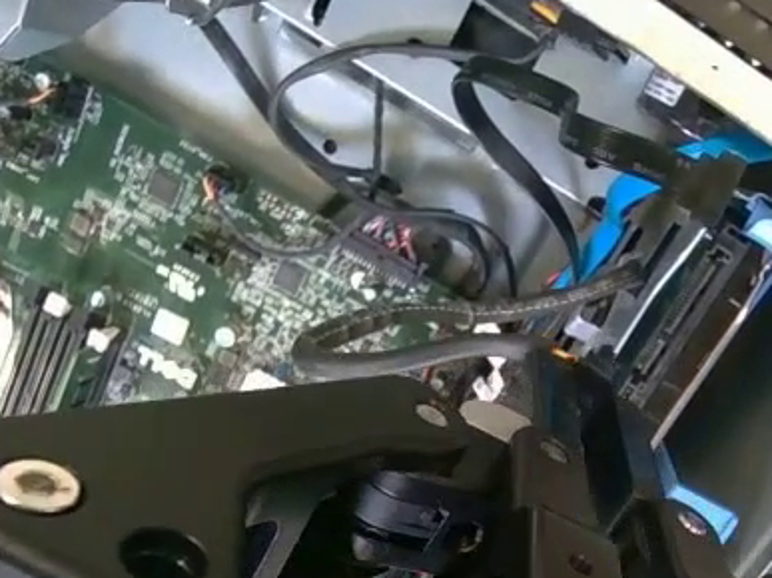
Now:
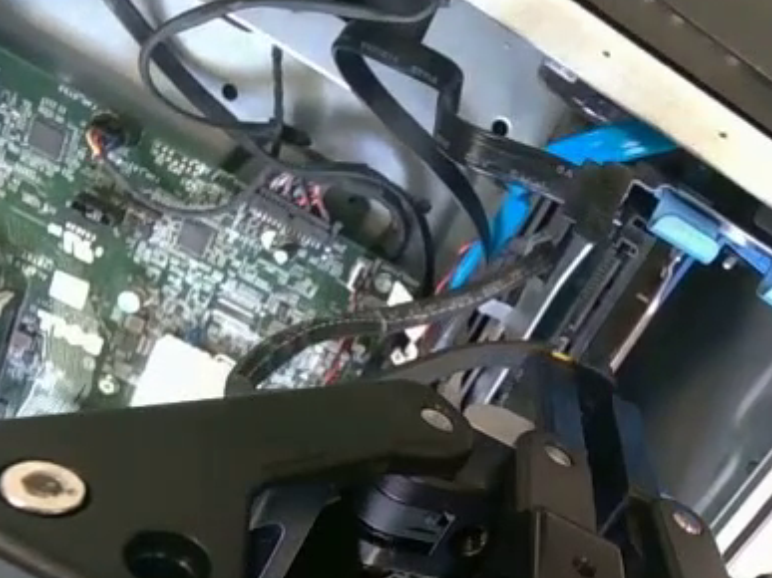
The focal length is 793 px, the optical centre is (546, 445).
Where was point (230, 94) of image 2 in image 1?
[330, 149]
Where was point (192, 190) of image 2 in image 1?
[291, 234]
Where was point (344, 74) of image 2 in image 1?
[458, 109]
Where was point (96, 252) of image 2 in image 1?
[198, 291]
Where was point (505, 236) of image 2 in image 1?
[593, 264]
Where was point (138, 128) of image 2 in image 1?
[246, 177]
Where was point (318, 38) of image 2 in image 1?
[433, 81]
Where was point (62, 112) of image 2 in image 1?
[181, 164]
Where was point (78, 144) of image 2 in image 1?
[192, 192]
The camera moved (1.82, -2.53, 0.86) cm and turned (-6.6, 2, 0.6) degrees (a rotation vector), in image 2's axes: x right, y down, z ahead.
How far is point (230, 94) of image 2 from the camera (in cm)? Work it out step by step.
Match in image 1: (330, 149)
Lens distortion: small
With the camera's turn undone = (330, 149) rotated by (6.6, -2, -0.6) degrees = (284, 38)
Shift in y = 38 − 94 = -56 px
Pixels from centre = 38 − 445 = -407 px
Depth = (focal length × move down − pixels from centre × move ahead) / shift = (793 × (-2.53) − (-407) × 0.86) / (-56) = (-2006.29 − (-350.02)) / (-56) = -1656.27 / (-56) = 29.6 cm
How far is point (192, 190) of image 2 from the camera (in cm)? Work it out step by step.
Match in image 1: (291, 234)
Lens distortion: small
With the camera's turn undone = (291, 234) rotated by (6.6, -2, -0.6) degrees = (247, 132)
Shift in y = 132 − 190 = -58 px
Pixels from centre = 132 − 445 = -313 px
Depth = (focal length × move down − pixels from centre × move ahead) / shift = (793 × (-2.53) − (-313) × 0.86) / (-58) = (-2006.29 − (-269.18)) / (-58) = -1737.11 / (-58) = 30.0 cm
